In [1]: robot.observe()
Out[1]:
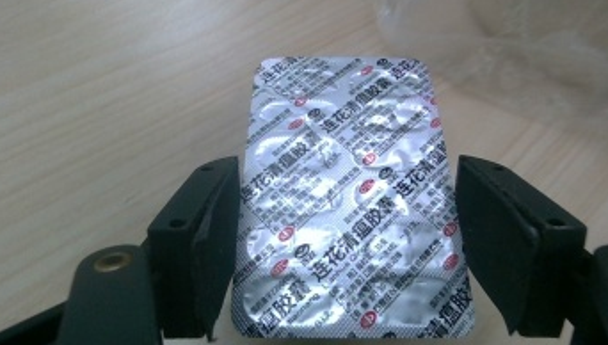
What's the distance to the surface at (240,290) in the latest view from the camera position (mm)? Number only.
86

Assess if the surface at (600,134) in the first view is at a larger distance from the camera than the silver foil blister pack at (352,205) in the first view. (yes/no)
yes

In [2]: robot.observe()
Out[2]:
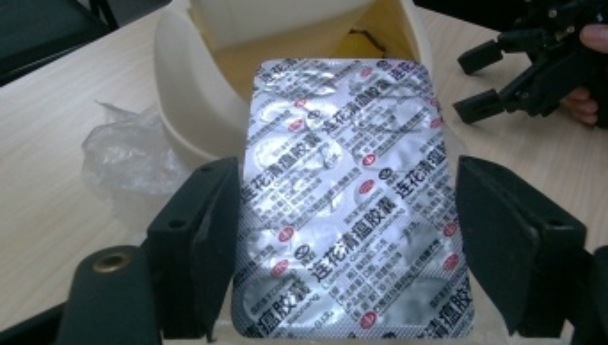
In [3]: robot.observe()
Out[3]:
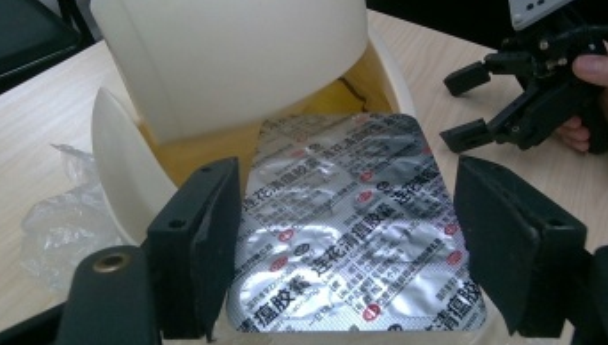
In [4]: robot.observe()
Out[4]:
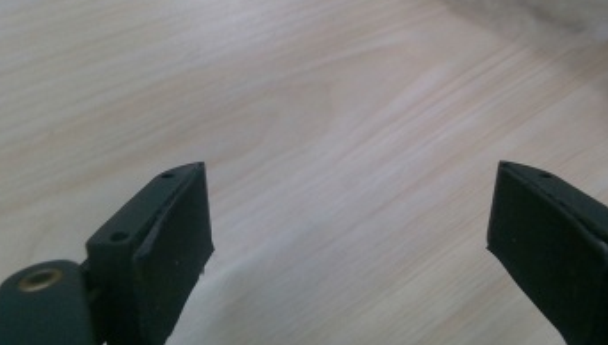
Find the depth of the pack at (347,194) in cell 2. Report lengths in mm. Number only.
96

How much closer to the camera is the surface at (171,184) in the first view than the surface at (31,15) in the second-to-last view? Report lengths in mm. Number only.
750

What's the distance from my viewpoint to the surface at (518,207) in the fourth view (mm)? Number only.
84

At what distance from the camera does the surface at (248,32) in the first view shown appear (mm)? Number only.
190

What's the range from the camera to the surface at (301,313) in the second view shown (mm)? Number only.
86

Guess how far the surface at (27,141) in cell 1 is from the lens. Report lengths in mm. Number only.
154

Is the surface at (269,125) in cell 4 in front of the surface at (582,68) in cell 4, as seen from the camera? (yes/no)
yes

